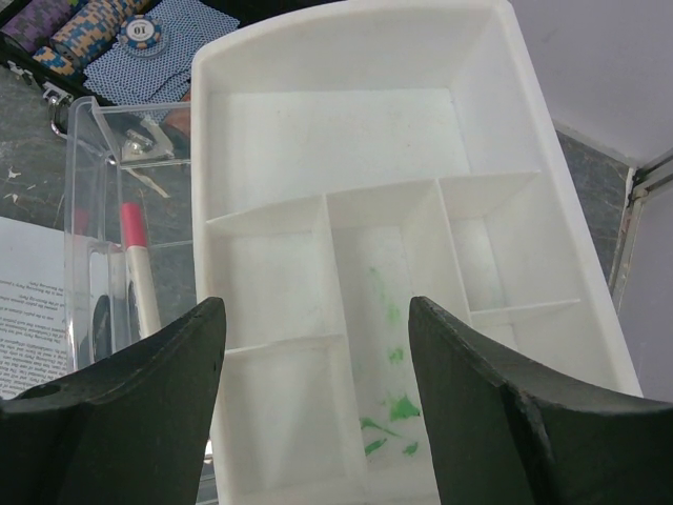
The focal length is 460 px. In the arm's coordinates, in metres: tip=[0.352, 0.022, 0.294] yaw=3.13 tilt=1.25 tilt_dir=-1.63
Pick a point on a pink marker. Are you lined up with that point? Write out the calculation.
Pink marker: at (129, 213)
Where the gripper would land if it went straight down: (296, 338)
Gap right in the picture ≈ -0.102 m
Gap up in the picture ≈ 0.089 m
Picture right, in the arm's axes = (cos(yaw), sin(yaw)) = (cos(3.13), sin(3.13)) = (-1.000, 0.012)
Picture up, in the arm's axes = (-sin(yaw), cos(yaw)) = (-0.012, -1.000)
Move = gap right × picture right + gap up × picture up = -0.102 × (-1.000, 0.012) + 0.089 × (-0.012, -1.000) = (0.101, -0.090) m
Target = tip + move = (0.352, 0.022) + (0.101, -0.090) = (0.453, -0.068) m
Distance to move = √(0.101² + (-0.090)²) = 0.135 m
Lined up (within 0.02 m)? 0.135 ≥ 0.02, so no
